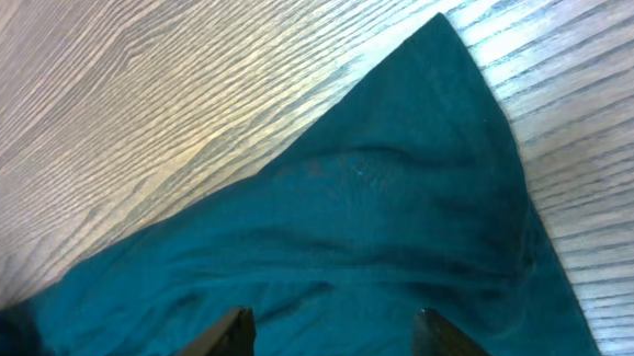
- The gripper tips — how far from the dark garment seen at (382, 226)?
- Something like 0.118 meters.
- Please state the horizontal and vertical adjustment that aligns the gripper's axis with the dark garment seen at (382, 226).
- Go 0.029 meters right and 0.032 meters down.
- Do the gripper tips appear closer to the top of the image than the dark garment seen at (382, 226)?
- No.
